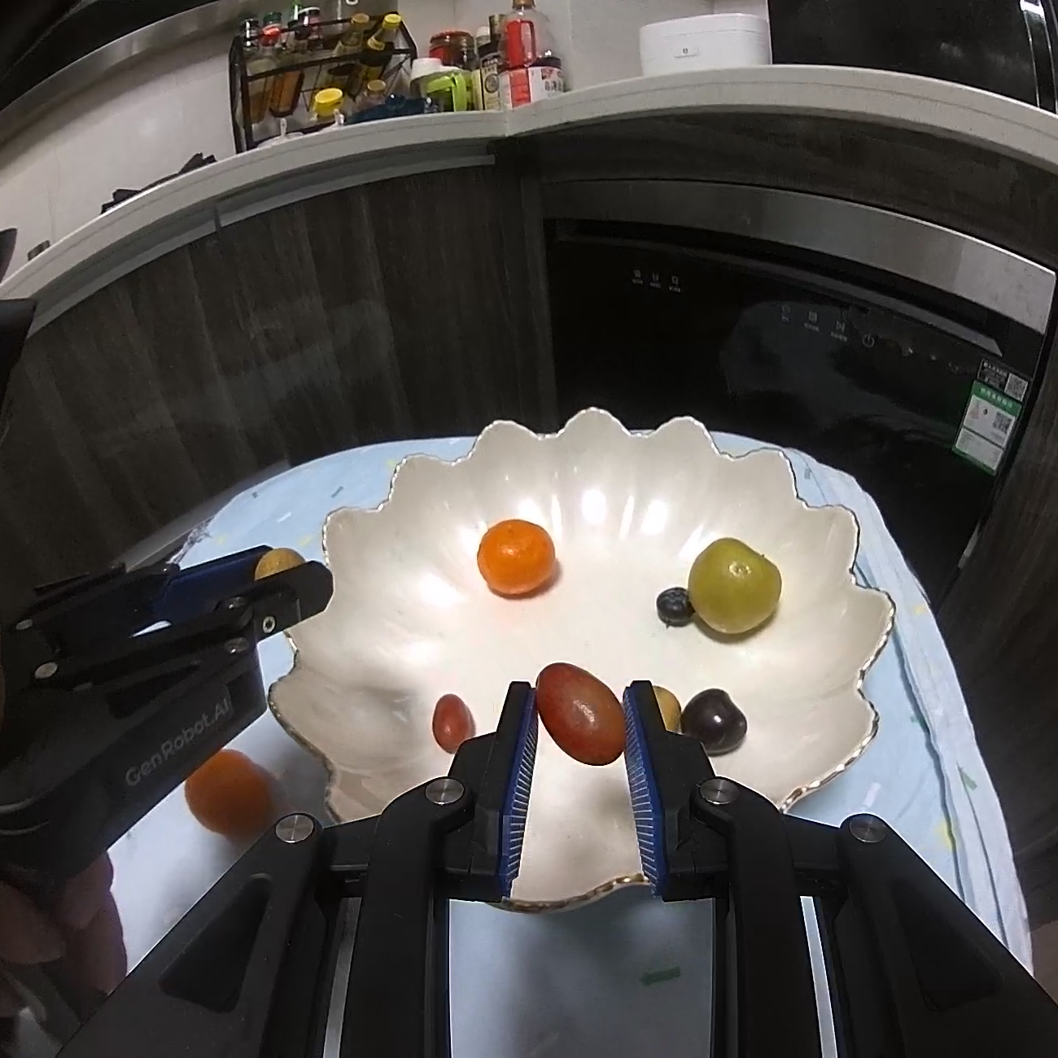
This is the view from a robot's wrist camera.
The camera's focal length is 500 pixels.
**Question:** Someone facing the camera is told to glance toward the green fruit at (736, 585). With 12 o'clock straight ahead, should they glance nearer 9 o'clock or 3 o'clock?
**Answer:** 9 o'clock

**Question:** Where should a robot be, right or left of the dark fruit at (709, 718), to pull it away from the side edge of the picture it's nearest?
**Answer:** left

